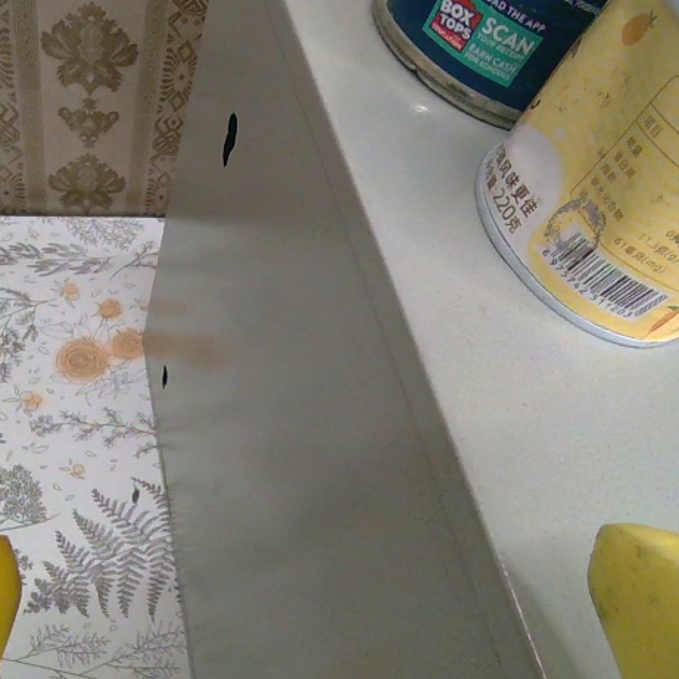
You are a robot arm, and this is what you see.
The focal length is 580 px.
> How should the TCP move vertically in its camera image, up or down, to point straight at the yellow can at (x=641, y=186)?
up
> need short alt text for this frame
Wrist camera view of two containers on a white ledge, with patterned floral coverings off to the left.
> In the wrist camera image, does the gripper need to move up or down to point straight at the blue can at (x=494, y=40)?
up
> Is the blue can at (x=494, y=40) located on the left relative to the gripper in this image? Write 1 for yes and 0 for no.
0
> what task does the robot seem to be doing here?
It looks like the gripper is moving around near the items on the white surface, possibly to pick one up.
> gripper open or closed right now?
Open, fingers wide apart
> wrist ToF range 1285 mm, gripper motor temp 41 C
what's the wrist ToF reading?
The wrist ToF reads 1285 mm.
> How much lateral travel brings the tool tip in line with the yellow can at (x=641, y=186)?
right: 7.1 cm
